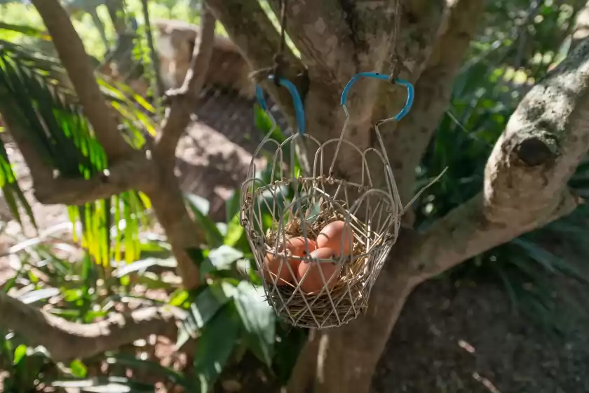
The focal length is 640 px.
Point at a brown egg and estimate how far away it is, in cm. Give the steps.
Position in the image: (291, 251)
Edges: (266, 281), (309, 238)
Apparent size = √((309 - 266)² + (281 - 238)²) = 61 px
Actual size ≈ 5.9 cm
Depth = focal length × actual size / apparent size = 640 × 5.9 / 61 = 61.9 cm
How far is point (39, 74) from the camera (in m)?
0.806
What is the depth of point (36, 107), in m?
0.792
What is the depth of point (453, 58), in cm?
82.1
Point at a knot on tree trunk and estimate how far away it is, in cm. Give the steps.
Position in the image: (537, 149)
Edges: (516, 154), (557, 144)
Apparent size = √((557 - 516)² + (154 - 144)²) = 42 px
Actual size ≈ 4.0 cm
Depth = focal length × actual size / apparent size = 640 × 4.0 / 42 = 61.0 cm
